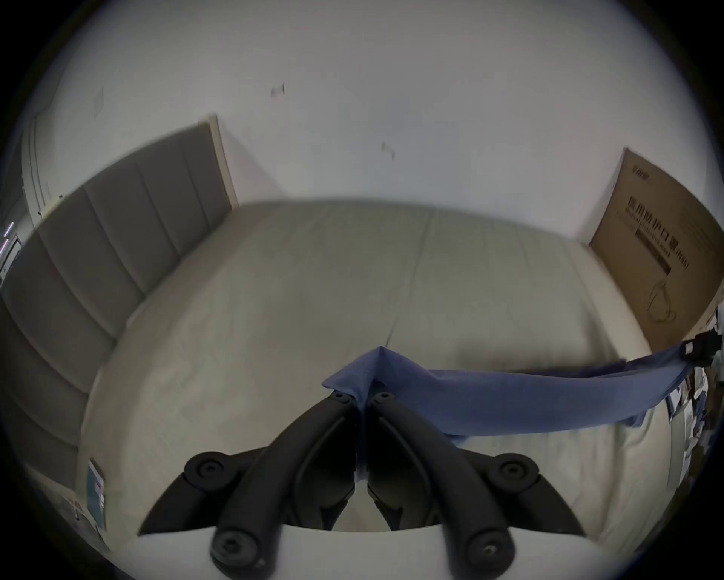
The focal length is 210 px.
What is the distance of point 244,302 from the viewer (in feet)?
1.125

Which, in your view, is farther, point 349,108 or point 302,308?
point 349,108

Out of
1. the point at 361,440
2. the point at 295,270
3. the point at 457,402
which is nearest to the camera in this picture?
the point at 361,440

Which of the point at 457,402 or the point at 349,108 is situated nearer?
the point at 457,402

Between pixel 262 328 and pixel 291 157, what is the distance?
570 millimetres

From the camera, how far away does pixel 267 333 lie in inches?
11.76

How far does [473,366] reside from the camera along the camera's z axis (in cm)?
25.9

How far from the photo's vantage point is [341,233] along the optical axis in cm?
48.9

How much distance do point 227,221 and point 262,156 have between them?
0.250 m

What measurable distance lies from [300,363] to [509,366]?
0.972 feet

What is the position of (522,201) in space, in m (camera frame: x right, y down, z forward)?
(0.530, -0.299, 0.542)

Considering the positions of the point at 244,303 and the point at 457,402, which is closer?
the point at 457,402

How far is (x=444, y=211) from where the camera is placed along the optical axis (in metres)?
0.586

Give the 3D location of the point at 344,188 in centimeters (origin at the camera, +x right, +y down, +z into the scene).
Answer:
(-6.1, -33.2, 64.7)

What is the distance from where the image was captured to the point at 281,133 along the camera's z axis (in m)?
0.525

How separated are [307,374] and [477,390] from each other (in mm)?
199

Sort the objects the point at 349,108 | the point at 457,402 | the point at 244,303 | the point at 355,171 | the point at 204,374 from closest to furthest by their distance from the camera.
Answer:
1. the point at 457,402
2. the point at 204,374
3. the point at 244,303
4. the point at 349,108
5. the point at 355,171

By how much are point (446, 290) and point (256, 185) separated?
0.729m

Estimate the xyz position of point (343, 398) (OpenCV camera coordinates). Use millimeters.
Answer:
(-9, 49, 89)

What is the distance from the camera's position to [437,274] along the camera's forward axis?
1.276ft

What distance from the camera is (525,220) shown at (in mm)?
582

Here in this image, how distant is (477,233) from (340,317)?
43.0 cm

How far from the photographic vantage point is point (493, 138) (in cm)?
43.7
